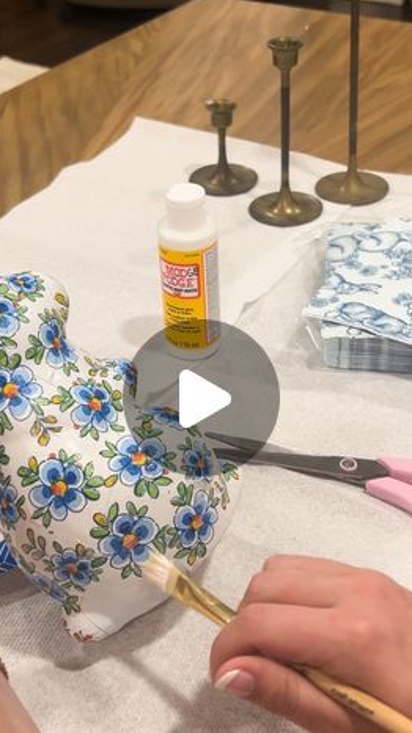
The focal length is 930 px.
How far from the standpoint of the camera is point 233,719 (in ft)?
1.65

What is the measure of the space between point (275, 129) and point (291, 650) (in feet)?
2.72

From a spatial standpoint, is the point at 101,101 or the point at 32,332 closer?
the point at 32,332

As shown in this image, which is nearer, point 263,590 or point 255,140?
point 263,590

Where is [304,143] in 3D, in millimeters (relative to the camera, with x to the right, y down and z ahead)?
(116, -262, 1109)

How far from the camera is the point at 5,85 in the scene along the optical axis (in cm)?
219

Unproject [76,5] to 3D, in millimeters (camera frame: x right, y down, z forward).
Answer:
(-420, -1168, 3055)

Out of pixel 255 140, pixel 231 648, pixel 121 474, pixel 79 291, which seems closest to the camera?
pixel 231 648

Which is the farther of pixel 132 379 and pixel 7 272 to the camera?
pixel 7 272

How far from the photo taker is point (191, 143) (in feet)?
3.69

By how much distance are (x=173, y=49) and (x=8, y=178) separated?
1.24 feet

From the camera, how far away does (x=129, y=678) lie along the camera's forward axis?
1.76ft

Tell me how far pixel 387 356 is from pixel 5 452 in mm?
343

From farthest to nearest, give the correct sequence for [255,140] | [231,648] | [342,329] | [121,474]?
1. [255,140]
2. [342,329]
3. [121,474]
4. [231,648]

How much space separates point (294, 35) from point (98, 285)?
62cm

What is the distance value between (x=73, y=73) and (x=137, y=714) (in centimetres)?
98

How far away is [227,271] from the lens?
0.91 meters

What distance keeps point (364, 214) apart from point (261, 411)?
34 cm

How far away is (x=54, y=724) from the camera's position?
1.68 ft

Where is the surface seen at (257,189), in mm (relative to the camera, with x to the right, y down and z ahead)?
(57, -196, 1039)

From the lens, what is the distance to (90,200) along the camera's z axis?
1.03 meters

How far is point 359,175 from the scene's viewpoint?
3.37ft

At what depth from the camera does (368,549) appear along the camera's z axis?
596mm
